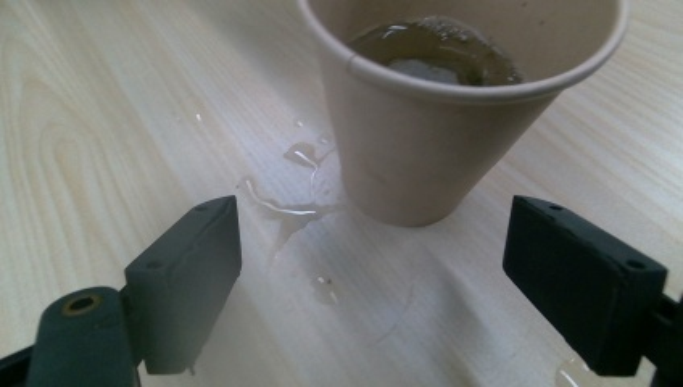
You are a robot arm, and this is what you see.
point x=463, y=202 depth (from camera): 14.4 centimetres
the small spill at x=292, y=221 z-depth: 14.1 centimetres
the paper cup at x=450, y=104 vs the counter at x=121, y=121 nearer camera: The paper cup
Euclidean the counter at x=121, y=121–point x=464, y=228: 16.5 centimetres
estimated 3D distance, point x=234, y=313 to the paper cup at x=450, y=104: 10.1 centimetres
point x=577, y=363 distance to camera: 11.5 centimetres
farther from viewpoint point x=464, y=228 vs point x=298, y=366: Point x=464, y=228
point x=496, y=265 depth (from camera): 13.1 centimetres
